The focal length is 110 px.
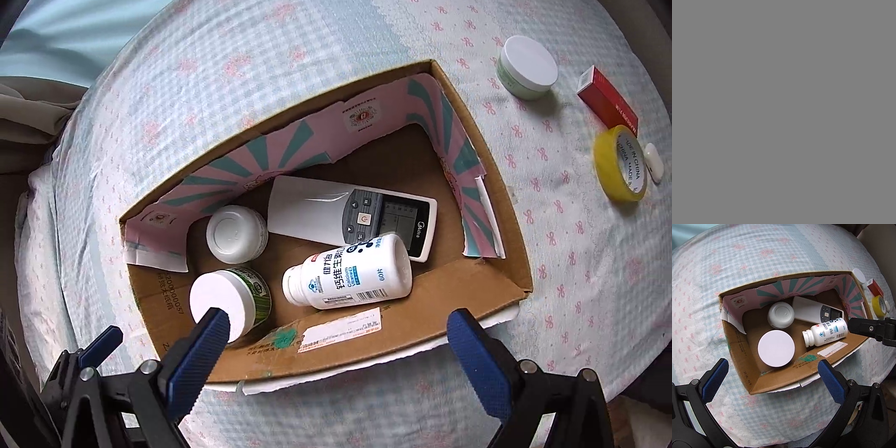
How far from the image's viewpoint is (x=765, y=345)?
193 mm

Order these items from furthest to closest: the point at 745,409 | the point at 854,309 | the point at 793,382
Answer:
1. the point at 854,309
2. the point at 745,409
3. the point at 793,382

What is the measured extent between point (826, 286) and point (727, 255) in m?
0.329

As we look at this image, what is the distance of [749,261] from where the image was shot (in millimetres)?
254

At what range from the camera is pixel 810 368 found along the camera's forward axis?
0.575ft

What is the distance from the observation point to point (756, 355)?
0.239 meters

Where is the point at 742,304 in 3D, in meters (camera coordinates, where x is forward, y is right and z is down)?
(0.203, -0.086, -0.066)

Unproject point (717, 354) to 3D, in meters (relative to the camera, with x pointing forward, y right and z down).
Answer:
(0.225, -0.166, 0.050)

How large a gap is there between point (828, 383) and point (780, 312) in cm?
16.3

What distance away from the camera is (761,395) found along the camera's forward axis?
0.777ft

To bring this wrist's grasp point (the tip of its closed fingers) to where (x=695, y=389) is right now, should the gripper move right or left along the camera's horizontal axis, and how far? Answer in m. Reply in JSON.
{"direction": "left", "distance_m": 0.053}

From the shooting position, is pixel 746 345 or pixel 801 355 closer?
pixel 746 345

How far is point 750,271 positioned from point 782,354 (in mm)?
242

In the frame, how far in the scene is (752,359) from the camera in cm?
22.0

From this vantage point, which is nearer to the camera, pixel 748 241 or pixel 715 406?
pixel 715 406

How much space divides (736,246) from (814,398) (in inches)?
21.97

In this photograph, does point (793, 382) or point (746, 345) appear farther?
point (746, 345)

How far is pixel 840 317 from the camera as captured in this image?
27.0 cm

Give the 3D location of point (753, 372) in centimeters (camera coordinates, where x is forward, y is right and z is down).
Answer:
(19.3, -5.8, 7.1)

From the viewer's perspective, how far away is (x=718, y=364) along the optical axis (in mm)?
92

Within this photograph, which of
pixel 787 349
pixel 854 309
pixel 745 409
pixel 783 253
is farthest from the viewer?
pixel 783 253

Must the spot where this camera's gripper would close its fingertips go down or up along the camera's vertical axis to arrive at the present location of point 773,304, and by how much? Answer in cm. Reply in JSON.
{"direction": "up", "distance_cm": 9.1}

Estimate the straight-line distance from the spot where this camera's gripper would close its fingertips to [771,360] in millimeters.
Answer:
65

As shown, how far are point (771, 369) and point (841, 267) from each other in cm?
44.8

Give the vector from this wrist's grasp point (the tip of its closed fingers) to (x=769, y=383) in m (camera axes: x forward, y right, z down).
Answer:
(0.031, -0.010, 0.053)

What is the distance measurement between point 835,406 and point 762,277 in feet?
1.529

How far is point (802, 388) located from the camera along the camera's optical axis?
255 mm
